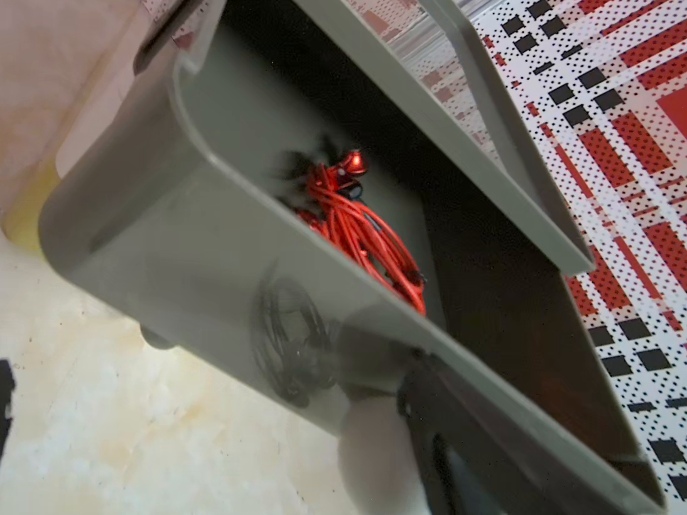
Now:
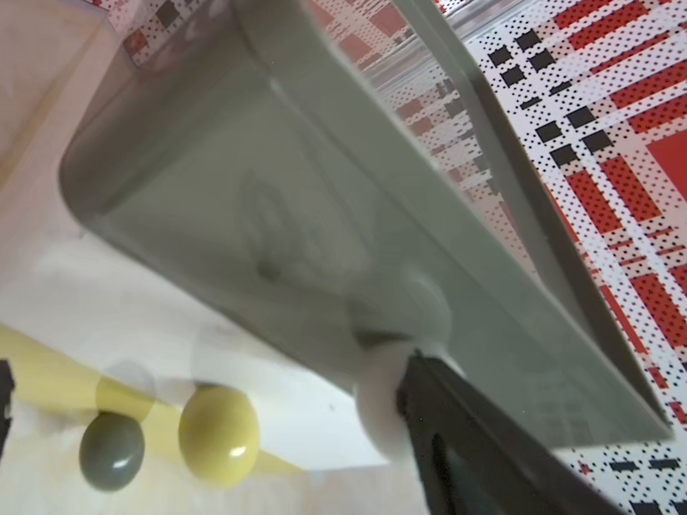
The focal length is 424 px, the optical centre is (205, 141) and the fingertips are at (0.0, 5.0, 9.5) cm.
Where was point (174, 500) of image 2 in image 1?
[214, 381]
